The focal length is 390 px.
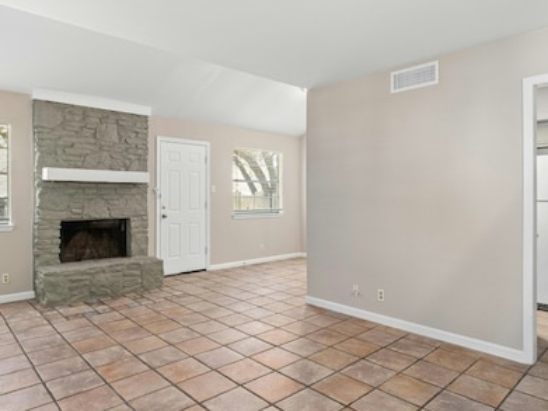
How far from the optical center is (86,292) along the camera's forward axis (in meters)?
4.57

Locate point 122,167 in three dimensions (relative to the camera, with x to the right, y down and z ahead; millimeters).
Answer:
(-2095, -519, 5366)

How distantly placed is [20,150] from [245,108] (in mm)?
3243

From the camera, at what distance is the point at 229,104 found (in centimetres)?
612

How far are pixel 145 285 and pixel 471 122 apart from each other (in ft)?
13.7

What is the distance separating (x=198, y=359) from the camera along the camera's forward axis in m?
2.93

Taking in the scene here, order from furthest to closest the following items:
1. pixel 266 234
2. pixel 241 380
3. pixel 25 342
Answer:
pixel 266 234
pixel 25 342
pixel 241 380

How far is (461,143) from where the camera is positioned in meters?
3.19

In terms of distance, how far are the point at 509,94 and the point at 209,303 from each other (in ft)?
11.7

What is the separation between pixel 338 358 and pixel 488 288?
130cm

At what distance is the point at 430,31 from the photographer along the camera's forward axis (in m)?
2.87

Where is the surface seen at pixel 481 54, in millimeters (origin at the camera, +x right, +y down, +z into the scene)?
(1624, -1183, 3075)

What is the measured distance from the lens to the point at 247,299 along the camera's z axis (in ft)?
15.4

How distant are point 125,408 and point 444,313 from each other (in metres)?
2.56

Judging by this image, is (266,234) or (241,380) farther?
(266,234)

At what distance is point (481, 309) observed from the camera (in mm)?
3077

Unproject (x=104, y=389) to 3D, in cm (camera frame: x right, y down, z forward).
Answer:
(-110, 119, 248)

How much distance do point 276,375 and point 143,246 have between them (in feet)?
11.5

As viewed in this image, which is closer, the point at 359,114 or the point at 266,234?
the point at 359,114

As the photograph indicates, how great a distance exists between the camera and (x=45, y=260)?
4718 millimetres

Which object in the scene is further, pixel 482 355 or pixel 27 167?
pixel 27 167

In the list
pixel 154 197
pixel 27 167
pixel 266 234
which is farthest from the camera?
pixel 266 234

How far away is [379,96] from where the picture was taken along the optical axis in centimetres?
377
